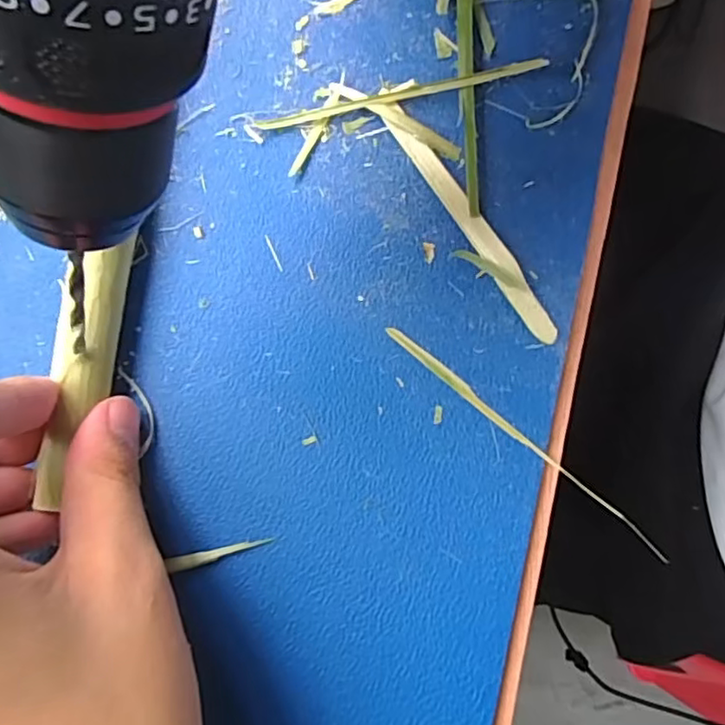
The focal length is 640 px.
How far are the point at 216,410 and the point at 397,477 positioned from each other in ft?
0.203

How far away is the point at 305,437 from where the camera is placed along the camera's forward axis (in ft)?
0.660

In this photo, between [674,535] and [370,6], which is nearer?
[370,6]

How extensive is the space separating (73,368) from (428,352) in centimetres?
10.9

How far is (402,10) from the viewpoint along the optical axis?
0.229 meters

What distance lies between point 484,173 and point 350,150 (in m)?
0.046

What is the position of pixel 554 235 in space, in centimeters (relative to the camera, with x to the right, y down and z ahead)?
(6.4, -4.2, 21.1)

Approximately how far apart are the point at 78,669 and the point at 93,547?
3.3 cm

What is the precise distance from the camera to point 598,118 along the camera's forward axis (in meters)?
0.219

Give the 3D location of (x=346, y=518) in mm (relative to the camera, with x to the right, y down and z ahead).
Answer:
(-5, 48, 197)

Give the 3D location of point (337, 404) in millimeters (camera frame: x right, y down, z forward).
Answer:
(-8, 13, 203)

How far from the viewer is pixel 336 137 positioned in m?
0.220

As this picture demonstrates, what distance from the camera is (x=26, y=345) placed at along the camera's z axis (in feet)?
0.692

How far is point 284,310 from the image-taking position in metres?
0.210

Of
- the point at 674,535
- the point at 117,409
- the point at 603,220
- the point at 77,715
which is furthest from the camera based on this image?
the point at 674,535

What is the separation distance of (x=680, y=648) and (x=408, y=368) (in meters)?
0.369

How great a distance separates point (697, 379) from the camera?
45.4 centimetres

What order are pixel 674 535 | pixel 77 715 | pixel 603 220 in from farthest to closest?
1. pixel 674 535
2. pixel 603 220
3. pixel 77 715

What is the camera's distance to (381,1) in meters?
0.231

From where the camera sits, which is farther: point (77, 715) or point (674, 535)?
point (674, 535)

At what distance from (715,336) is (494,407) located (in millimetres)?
330

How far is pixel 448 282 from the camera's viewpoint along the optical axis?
20.9cm

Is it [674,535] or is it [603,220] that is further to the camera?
[674,535]
